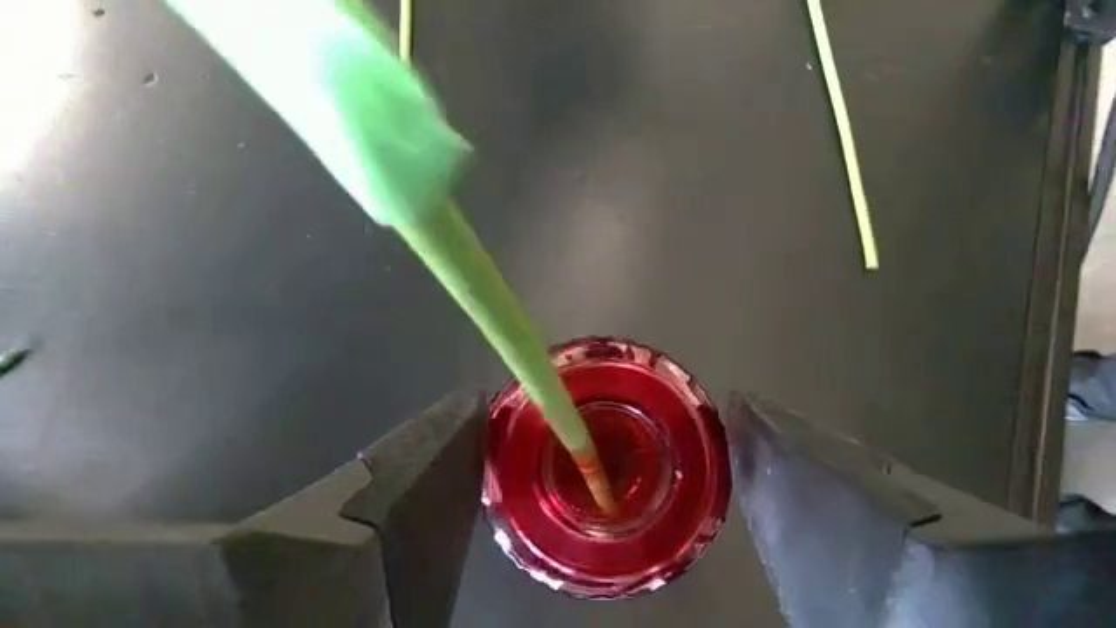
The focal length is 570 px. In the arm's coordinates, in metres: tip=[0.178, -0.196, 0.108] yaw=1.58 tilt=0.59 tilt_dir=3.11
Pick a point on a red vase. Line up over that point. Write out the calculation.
Red vase: at (687, 435)
Going straight down, the gripper lands at: (613, 417)
Error right in the picture ≈ 0.012 m
Error up in the picture ≈ -0.004 m
Picture right, in the arm's axes = (cos(yaw), sin(yaw)) = (cos(1.58), sin(1.58)) = (-0.009, 1.000)
Picture up, in the arm's axes = (-sin(yaw), cos(yaw)) = (-1.000, -0.009)
Move = error right × picture right + error up × picture up = 0.012 × (-0.009, 1.000) + (-0.004) × (-1.000, -0.009) = (0.004, 0.012) m
New position = tip + move = (0.178, -0.196) + (0.004, 0.012) = (0.182, -0.184) m
Distance to move = √(0.004² + 0.012²) = 0.013 m
Already lined up (within 0.02 m)? 0.013 < 0.02, so yes
